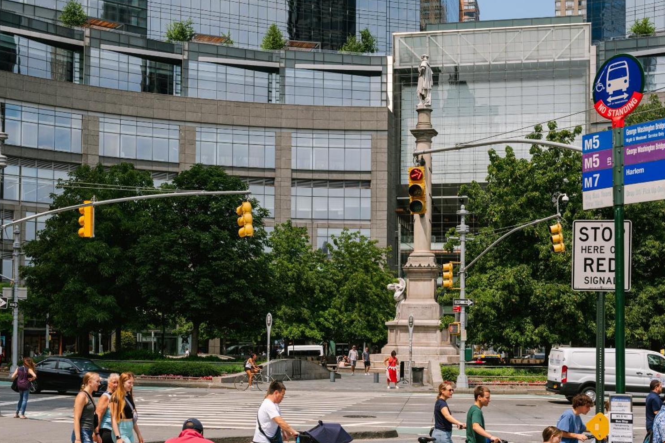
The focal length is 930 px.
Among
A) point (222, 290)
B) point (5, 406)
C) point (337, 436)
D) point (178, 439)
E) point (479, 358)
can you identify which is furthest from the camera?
point (479, 358)

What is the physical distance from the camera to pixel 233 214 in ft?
183

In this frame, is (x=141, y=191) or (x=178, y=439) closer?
(x=178, y=439)

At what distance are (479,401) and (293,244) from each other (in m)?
60.4

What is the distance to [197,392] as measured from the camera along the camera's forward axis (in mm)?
40868

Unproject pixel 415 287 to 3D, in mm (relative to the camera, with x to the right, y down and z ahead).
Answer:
(4389, 3475, 49189)

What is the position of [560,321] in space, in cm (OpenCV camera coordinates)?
(1104, 484, 4538)

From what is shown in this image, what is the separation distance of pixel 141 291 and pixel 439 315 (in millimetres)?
17164

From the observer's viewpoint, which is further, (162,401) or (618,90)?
(162,401)

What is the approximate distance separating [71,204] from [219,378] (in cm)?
1684

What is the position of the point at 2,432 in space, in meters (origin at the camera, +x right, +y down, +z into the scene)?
(-7.89, 5.04, 21.90)

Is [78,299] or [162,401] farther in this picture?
[78,299]

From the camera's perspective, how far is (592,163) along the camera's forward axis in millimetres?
9424

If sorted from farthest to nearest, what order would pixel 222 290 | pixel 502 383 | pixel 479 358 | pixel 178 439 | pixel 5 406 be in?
pixel 479 358
pixel 222 290
pixel 502 383
pixel 5 406
pixel 178 439

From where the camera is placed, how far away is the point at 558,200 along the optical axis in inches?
1754

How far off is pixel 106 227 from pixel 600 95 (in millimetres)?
47834

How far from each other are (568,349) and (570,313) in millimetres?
11825

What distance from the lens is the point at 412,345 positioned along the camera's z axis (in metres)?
44.4

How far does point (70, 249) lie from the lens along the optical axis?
52685 mm

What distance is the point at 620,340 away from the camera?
841 cm

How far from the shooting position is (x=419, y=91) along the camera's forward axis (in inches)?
2014

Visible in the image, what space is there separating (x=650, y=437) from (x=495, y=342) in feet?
107

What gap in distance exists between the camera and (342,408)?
31.5 meters
